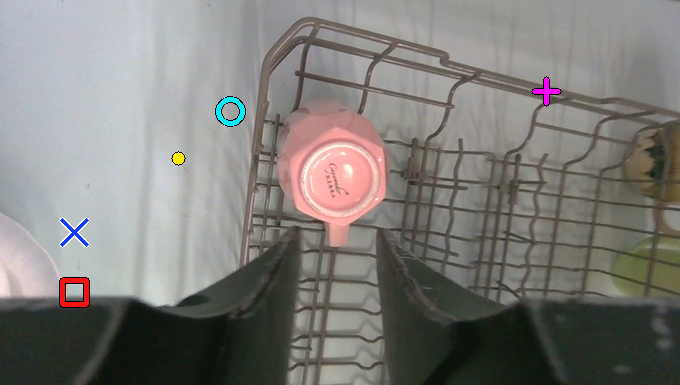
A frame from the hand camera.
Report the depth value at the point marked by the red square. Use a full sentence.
The depth at the point marked by the red square is 28.0 centimeters.
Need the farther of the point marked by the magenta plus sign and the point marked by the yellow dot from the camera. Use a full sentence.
Between the point marked by the magenta plus sign and the point marked by the yellow dot, the object deeper in the scene is the point marked by the magenta plus sign.
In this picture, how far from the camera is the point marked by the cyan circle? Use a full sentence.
From the lens, the point marked by the cyan circle is about 30.4 centimeters away.
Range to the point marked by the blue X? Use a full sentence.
Measured from the camera, the point marked by the blue X is 27.9 centimeters away.
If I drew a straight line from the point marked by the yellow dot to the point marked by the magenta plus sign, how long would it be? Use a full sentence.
Measured point to point, the point marked by the yellow dot and the point marked by the magenta plus sign are 39.8 centimeters apart.
